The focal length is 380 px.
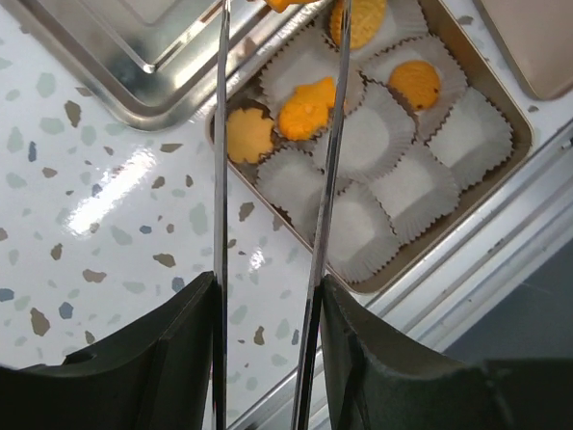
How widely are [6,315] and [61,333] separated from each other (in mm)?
47

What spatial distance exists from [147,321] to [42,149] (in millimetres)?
274

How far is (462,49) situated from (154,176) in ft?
0.85

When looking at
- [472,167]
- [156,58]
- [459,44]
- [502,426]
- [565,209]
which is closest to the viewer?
[502,426]

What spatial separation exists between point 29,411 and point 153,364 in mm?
32

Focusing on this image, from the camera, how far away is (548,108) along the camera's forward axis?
33.5 cm

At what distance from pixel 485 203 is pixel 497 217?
18mm

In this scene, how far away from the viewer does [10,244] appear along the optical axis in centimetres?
31.2

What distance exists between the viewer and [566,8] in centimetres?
31.8

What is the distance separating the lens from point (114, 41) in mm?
290

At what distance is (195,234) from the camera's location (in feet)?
1.07

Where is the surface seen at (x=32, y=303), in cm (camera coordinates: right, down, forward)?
(-22.0, 7.6, 32.3)

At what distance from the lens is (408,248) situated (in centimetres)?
30.9

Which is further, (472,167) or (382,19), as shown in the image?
(472,167)

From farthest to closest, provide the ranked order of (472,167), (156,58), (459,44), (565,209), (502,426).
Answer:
(565,209)
(472,167)
(156,58)
(459,44)
(502,426)

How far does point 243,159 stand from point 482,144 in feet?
0.68

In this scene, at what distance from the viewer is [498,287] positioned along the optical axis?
35.8 centimetres

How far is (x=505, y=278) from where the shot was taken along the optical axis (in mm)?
358

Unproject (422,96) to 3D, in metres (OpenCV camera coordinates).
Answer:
(0.113, -0.098, 0.311)

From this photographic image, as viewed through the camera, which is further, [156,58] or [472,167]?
[472,167]

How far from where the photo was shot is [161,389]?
7.8cm

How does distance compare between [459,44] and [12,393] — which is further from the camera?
[459,44]

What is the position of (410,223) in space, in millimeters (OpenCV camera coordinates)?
(108, 7, 324)
